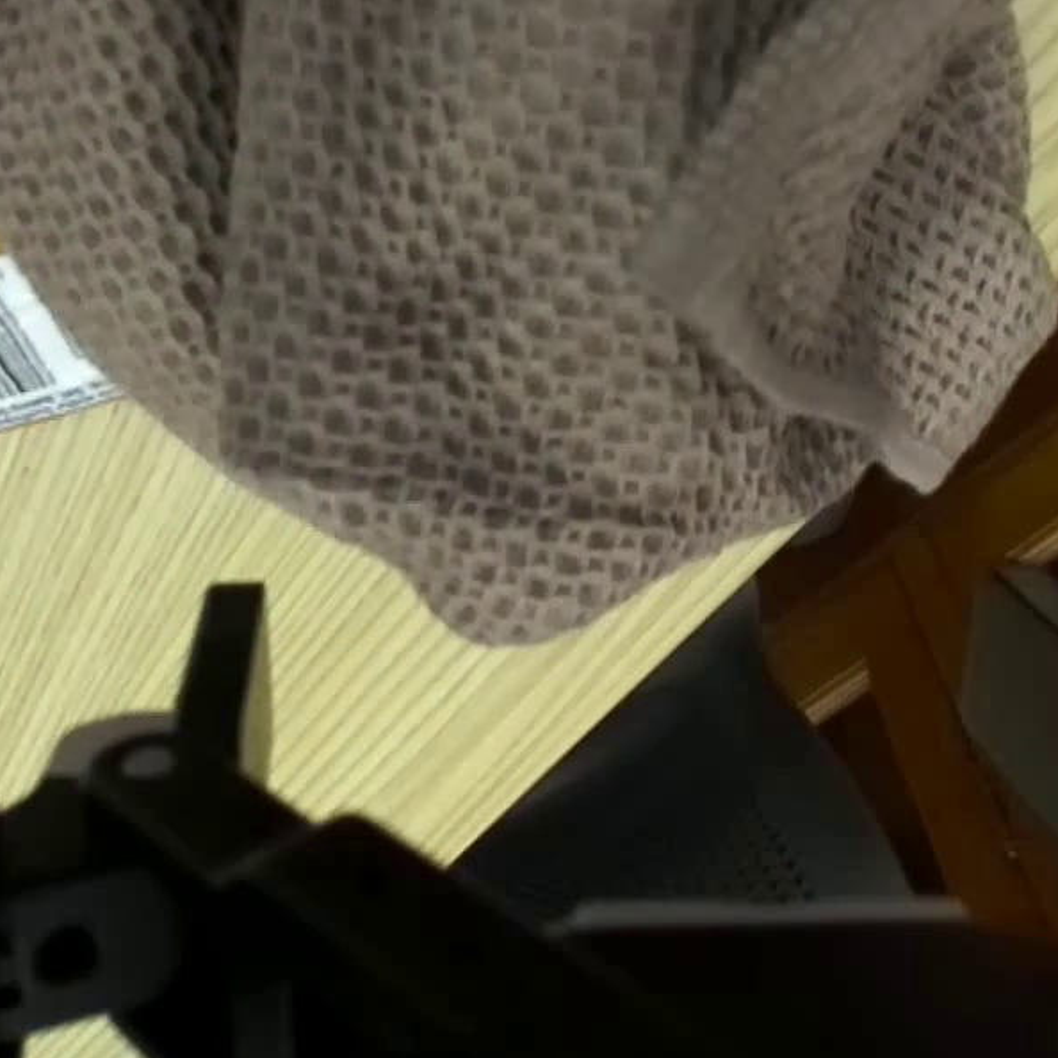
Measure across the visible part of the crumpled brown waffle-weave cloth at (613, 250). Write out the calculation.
Physical span ~ 15.5 cm
Edge pixels: (8, 250), (1044, 250)
Span in pixels = 1044 - 8 = 1036 px
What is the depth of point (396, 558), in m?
0.180
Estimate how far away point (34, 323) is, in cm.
23.3
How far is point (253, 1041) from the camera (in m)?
0.098
